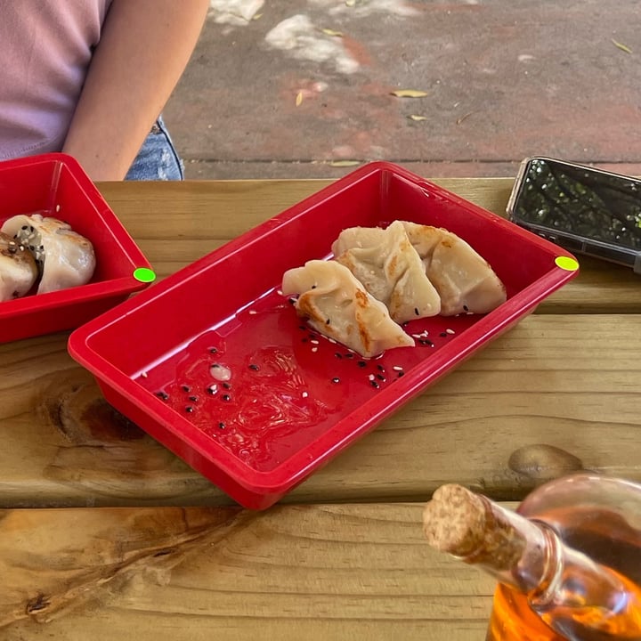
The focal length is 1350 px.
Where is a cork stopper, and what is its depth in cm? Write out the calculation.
Pixel: (476, 529)
Edges: (425, 507), (541, 553)
Size in pixels = √((541 − 425)² + (553 − 507)²) = 125 px
Physical size ≈ 4.6 cm
Depth = focal length × physical size ÷ size in pixels = 1350 × 4.6 ÷ 125 = 49.7 cm
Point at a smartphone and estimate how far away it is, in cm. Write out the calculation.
Pixel: (579, 208)
Edges: (515, 182), (639, 235)
Size in pixels = √((639 − 515)² + (235 − 182)²) = 135 px
Physical size ≈ 8.3 cm
Depth = focal length × physical size ÷ size in pixels = 1350 × 8.3 ÷ 135 = 83.0 cm
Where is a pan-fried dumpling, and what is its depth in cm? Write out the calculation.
Pixel: (343, 308)
Edges: (288, 270), (412, 346)
Size in pixels = √((412 − 288)² + (346 − 270)²) = 145 px
Physical size ≈ 8.2 cm
Depth = focal length × physical size ÷ size in pixels = 1350 × 8.2 ÷ 145 = 76.3 cm
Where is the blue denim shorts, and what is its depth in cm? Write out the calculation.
Pixel: (157, 158)
Edges: (150, 179), (161, 116)
Size in pixels = √((161 − 150)² + (179 − 116)²) = 64 px
Physical size ≈ 5.0 cm
Depth = focal length × physical size ÷ size in pixels = 1350 × 5.0 ÷ 64 = 105.5 cm
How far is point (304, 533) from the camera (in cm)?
65.6
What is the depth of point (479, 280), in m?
0.768
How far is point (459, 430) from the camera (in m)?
0.706
